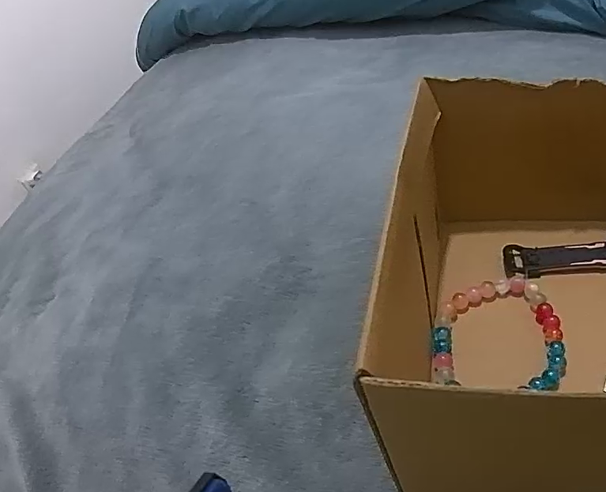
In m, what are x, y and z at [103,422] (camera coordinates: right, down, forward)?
(-0.132, 0.102, 0.276)

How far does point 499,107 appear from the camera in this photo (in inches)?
10.62

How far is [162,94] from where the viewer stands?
0.740m

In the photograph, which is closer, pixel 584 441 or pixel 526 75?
pixel 584 441

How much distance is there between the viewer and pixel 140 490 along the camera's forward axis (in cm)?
23.5

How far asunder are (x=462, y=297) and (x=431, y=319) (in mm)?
30

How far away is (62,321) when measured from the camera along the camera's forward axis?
1.205 ft

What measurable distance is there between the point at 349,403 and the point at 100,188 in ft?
1.410

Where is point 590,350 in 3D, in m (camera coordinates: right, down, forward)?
(0.153, 0.052, 0.223)

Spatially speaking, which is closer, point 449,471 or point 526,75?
point 449,471

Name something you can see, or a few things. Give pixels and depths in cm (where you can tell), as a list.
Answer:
- multicolour bead bracelet [498, 333]
- grey-blue bed cover [170, 290]: 35.4 cm

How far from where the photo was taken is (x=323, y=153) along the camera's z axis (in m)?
0.451

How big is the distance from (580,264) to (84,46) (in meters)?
1.713

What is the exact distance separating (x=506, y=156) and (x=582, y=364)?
14.0 cm

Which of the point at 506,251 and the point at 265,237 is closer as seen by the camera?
the point at 506,251

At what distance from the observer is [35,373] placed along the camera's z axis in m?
0.331

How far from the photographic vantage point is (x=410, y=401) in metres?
0.124

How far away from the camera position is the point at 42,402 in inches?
12.05
